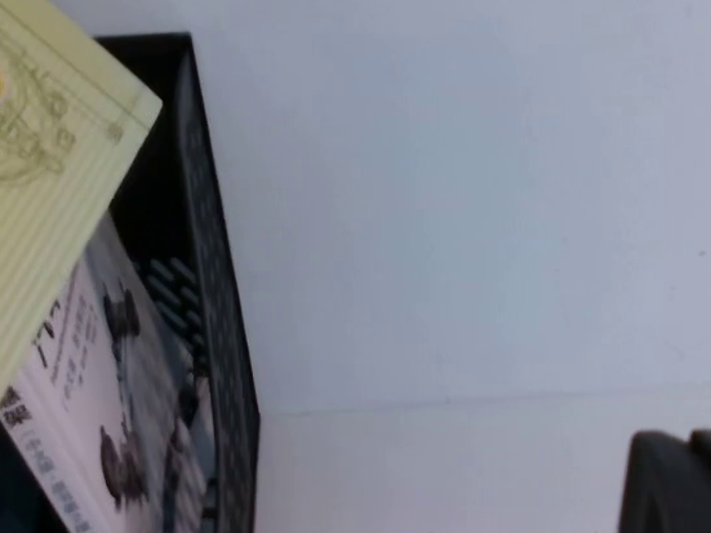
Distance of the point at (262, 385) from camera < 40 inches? Yes
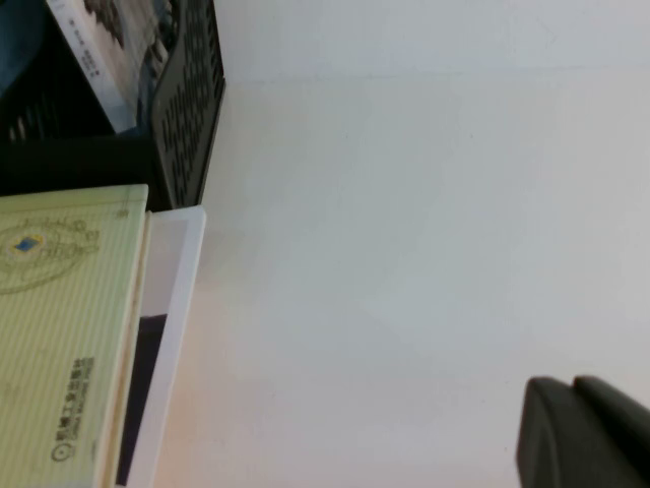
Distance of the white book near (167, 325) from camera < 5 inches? No
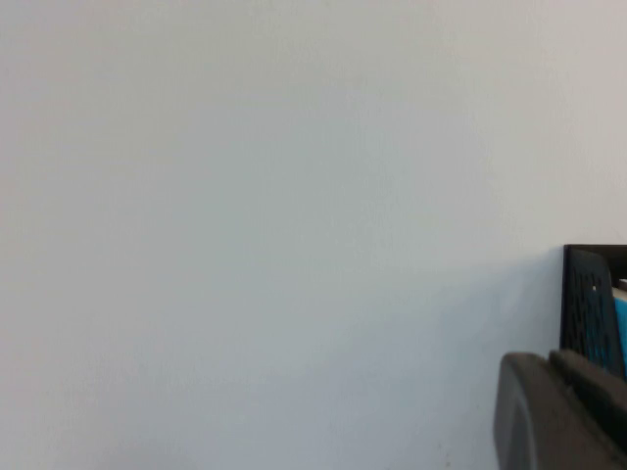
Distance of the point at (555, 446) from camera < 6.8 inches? Yes
